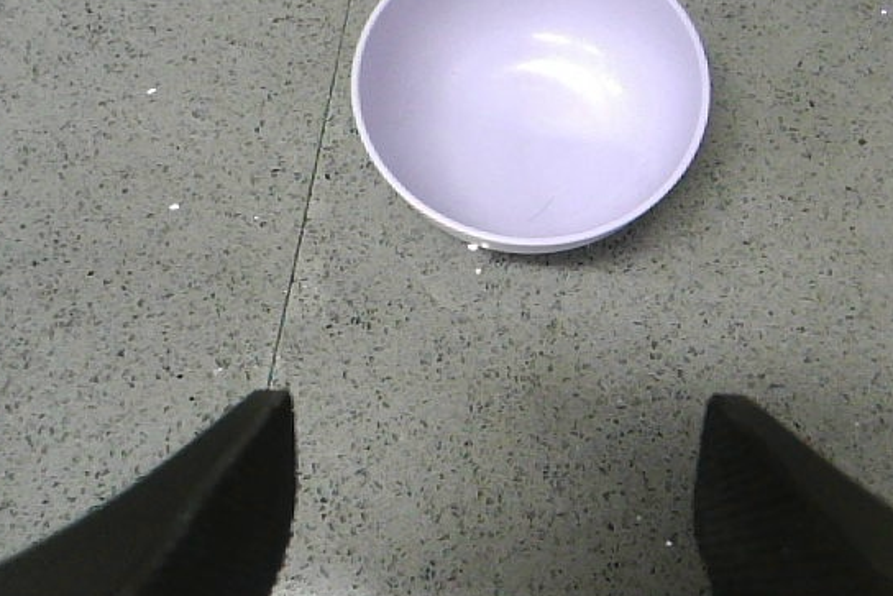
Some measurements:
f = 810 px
Where's the bowl relative to you, gripper frame, all three ways? Roughly is fine.

right 1 centimetre, then up 1 centimetre, then forward 26 centimetres

